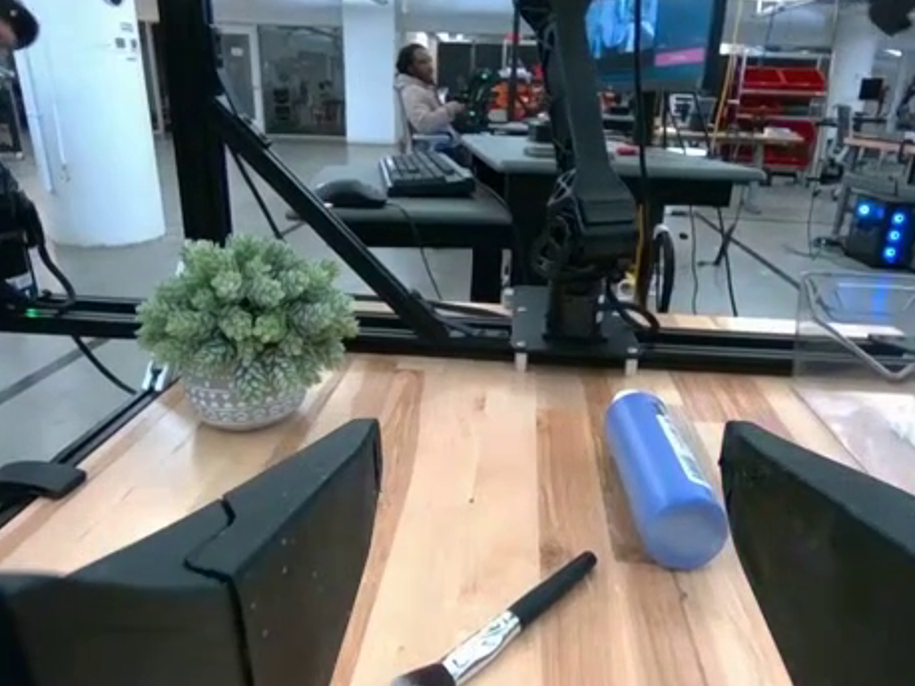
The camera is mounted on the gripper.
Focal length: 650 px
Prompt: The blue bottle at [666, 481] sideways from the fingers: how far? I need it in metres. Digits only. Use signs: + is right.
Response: 0.092

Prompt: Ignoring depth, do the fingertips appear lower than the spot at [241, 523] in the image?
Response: no

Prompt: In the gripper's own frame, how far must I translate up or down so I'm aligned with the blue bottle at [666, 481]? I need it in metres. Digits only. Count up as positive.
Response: -0.153

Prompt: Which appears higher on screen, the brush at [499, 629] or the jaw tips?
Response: the jaw tips

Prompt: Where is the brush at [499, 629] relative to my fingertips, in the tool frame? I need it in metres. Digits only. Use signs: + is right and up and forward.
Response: -0.006, -0.188, 0.149

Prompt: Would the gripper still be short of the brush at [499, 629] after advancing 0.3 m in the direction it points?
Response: no

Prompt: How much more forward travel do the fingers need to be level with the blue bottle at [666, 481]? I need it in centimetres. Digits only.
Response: 22.4

